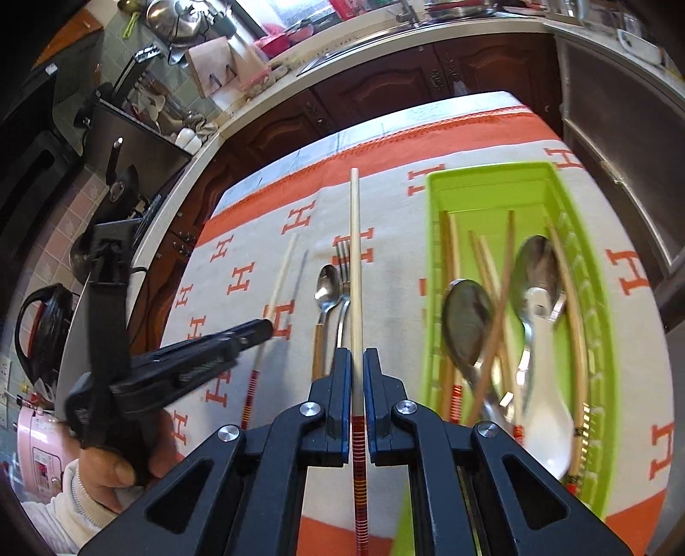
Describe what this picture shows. A gripper holds a chopstick above a kitchen table with an orange and white cloth, where a spoon, a fork and another chopstick lie beside a green tray of utensils, while a hand holds a second gripper on the left.
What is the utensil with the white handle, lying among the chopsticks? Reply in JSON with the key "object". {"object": "spoon"}
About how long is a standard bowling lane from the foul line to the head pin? About 18 metres (60 feet)
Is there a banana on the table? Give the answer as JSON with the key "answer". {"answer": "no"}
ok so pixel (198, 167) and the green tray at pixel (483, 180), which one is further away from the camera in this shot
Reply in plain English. Of the two, pixel (198, 167) and the green tray at pixel (483, 180), the farther is pixel (198, 167).
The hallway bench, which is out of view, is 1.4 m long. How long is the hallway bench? 1.4 m
